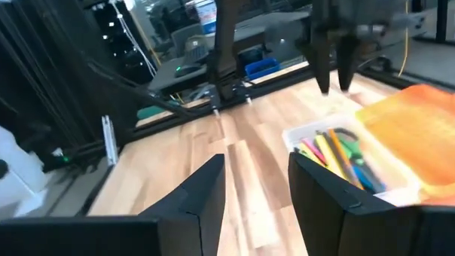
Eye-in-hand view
Compared with the jaws, is the box at 395,173 on the left or the right?
=> right
Where is the box at 395,173 vertically relative to where my hand is pointing, in the wrist camera image?
=> 5.2 inches down
Side offset from my fingertips to the pink pencil?
=> 4.9 inches to the right
